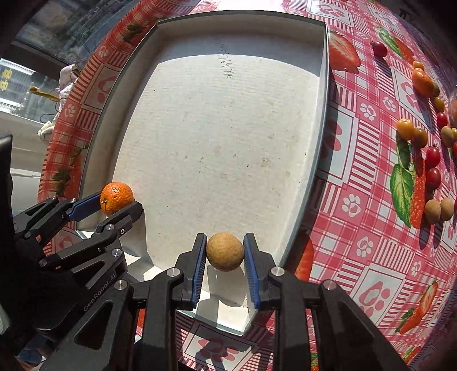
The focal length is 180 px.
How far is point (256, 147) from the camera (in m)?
0.135
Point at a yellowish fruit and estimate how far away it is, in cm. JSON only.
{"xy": [224, 249], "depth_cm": 10.8}
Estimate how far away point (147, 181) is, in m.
0.160
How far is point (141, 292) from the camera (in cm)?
6.4
